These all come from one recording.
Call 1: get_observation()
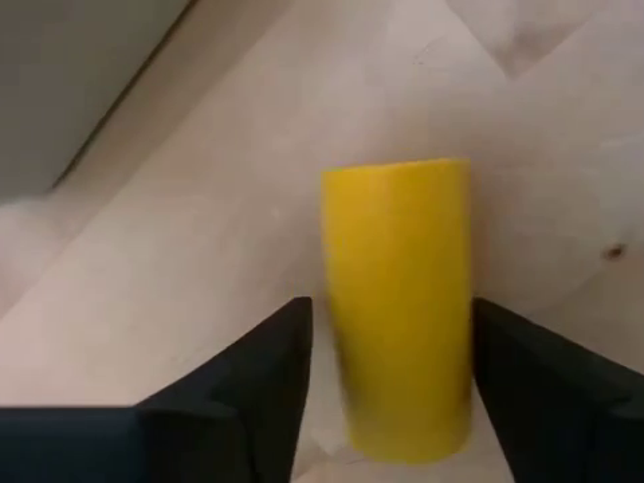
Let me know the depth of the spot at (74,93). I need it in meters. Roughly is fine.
The camera is 0.09 m from the spot at (74,93).
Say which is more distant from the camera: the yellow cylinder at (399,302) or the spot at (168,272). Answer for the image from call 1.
The spot at (168,272) is farther.
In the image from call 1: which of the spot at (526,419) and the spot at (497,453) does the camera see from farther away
That would be the spot at (497,453).
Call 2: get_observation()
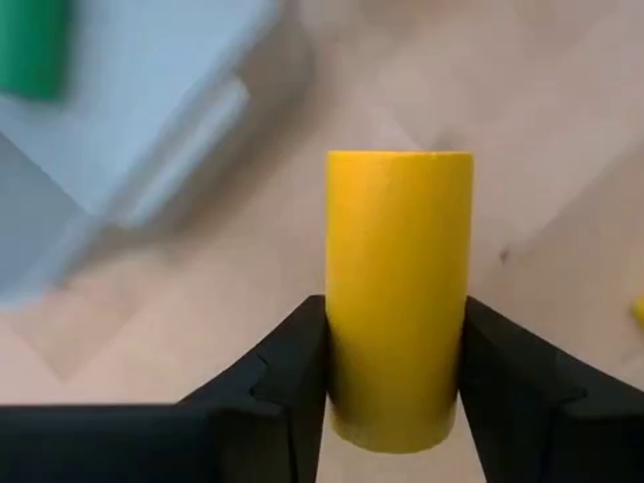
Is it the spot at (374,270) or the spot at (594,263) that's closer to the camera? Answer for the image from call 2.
Looks like the spot at (374,270).
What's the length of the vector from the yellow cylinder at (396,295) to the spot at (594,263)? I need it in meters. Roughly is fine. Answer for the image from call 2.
0.14 m or so.
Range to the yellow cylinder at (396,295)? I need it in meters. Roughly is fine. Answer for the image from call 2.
Depth: 0.08 m.
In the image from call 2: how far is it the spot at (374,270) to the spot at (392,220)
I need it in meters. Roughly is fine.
Just about 0.01 m.
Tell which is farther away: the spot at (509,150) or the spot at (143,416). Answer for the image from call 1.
The spot at (509,150) is farther.
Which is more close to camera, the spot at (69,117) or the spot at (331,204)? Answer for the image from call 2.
It's the spot at (331,204).
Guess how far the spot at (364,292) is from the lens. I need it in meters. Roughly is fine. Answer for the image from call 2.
Maybe 0.08 m.
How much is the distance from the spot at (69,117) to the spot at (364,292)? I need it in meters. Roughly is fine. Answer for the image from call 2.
Roughly 0.18 m.
